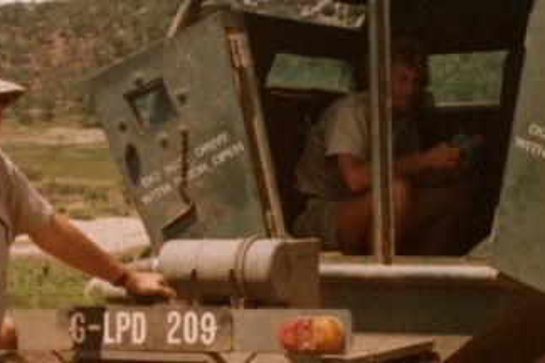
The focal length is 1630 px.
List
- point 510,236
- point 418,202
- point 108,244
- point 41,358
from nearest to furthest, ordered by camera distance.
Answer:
point 510,236
point 418,202
point 41,358
point 108,244

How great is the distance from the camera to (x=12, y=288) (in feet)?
69.6

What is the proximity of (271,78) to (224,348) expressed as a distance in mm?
3413

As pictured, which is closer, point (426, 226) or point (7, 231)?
point (7, 231)

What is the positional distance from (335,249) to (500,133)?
230 cm

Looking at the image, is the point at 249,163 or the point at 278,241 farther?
the point at 249,163

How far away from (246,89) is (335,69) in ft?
7.10

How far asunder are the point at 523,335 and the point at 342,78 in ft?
9.09

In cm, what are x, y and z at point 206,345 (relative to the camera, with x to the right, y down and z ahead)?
(-24, 60, 594)

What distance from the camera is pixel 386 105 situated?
736cm

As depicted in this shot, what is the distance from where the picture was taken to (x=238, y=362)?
5864mm

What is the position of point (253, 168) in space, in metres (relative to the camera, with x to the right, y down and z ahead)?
(-0.09, -0.06, 7.48)

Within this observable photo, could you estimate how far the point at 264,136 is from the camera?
24.9ft

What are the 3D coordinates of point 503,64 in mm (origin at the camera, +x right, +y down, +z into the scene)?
(1404, -710, 9938)

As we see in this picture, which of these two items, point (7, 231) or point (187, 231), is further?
point (187, 231)

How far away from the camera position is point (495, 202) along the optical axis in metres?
9.44

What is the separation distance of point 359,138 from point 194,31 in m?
1.01

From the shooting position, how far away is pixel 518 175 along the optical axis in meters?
6.87

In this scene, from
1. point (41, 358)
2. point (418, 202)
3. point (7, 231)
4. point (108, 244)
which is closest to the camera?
point (7, 231)

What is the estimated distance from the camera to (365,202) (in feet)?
25.5

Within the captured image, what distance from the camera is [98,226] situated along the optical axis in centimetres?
3320

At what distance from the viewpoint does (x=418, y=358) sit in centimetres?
702

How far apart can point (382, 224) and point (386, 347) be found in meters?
0.84
